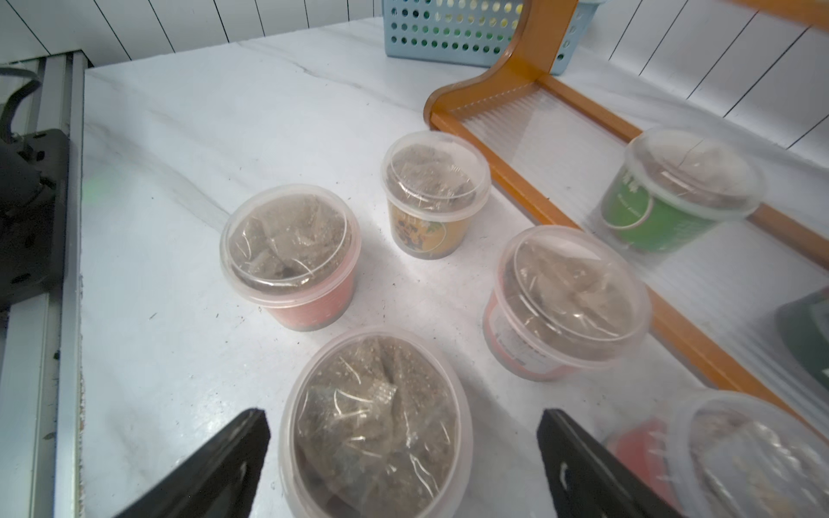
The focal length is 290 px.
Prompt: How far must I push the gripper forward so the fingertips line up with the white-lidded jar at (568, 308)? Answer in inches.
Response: roughly 2.5 inches

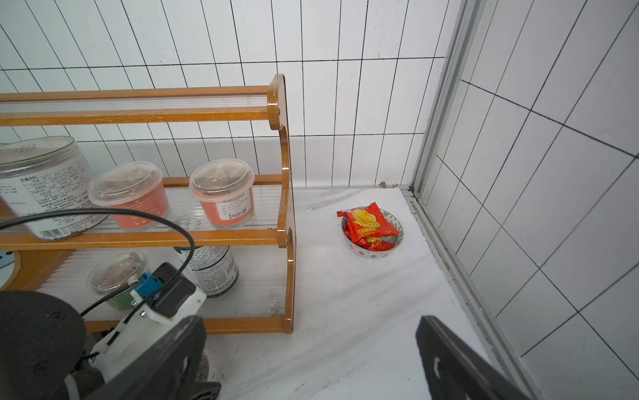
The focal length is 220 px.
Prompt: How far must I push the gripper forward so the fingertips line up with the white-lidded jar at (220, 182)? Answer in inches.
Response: roughly 7.5 inches

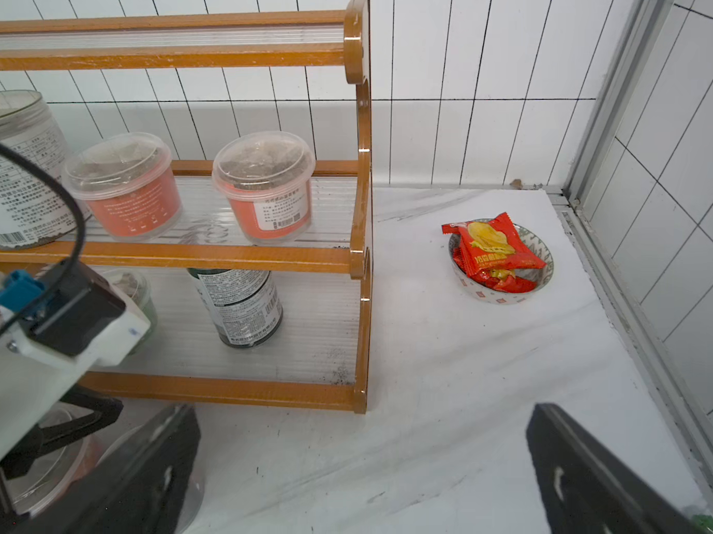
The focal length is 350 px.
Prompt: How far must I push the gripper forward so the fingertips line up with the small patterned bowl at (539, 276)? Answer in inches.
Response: roughly 10.7 inches

